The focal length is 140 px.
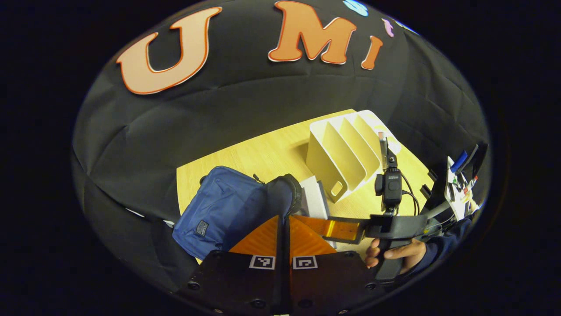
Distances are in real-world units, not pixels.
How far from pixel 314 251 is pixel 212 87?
49.0 centimetres

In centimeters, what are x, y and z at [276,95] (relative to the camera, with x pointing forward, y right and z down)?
(49.8, -1.1, -29.0)

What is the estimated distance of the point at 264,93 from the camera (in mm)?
467

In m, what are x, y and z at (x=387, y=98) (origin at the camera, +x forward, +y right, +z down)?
(0.840, 0.941, -0.614)

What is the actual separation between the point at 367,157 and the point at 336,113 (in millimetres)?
487

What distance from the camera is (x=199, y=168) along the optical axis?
54.9 centimetres

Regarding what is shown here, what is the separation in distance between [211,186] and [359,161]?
44.4cm

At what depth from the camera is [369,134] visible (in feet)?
1.542

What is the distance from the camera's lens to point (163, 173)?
48.1cm

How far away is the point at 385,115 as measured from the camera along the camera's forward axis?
948 mm

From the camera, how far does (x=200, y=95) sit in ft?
1.150

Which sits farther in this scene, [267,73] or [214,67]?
[267,73]

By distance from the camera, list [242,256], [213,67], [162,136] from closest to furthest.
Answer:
1. [242,256]
2. [213,67]
3. [162,136]

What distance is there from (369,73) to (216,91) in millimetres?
850

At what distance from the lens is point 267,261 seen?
6.1 centimetres

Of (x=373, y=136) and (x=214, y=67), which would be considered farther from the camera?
(x=373, y=136)

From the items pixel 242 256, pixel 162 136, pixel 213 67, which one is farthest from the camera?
pixel 162 136

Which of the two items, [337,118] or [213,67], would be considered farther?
[337,118]

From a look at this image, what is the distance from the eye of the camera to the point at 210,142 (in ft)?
1.776

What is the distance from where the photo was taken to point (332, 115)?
0.774m

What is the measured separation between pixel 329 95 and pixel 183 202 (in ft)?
2.875

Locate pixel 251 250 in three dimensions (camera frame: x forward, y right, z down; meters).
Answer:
(0.076, -0.019, 0.070)

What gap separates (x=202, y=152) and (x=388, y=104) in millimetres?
1490
